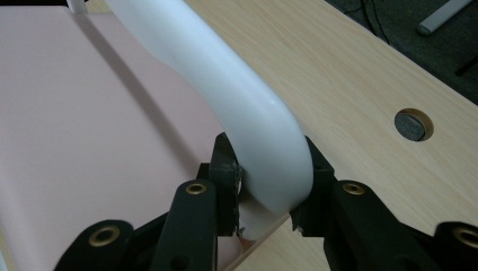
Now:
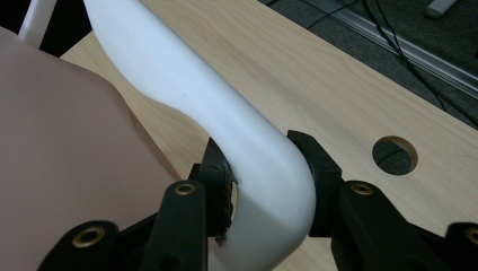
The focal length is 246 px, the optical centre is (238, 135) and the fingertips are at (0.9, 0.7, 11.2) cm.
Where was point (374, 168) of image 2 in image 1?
[396, 134]
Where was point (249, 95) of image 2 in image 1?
[283, 61]
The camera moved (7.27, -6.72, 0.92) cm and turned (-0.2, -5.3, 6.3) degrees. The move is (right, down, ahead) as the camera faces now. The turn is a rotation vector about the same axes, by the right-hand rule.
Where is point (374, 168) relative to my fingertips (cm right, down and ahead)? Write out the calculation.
In image 1: (396, 134)
Lens distortion: small
Corrected for the turn = (396, 134) rotated by (0.2, 5.3, -6.3) degrees = (429, 113)
Disparity in x = 429 - 374 = 55 px
Pixels from centre = 429 - 238 = 191 px
Depth = (focal length * move right - pixels from centre * move ahead) / disparity = (246 * 7.27 - 191 * 0.92) / 55 = (1788.42 - 175.72) / 55 = 1612.7 / 55 = 29.3 cm
Right of the camera: about 16.4 cm
Down from the camera: about 4.1 cm
Offset = (right, down, depth) - fingertips = (16.4, 4.1, 29.3) - (0.9, 0.7, 11.2) = (15.5, 3.4, 18.1) cm
Would the fingertips close on that exact spot? no
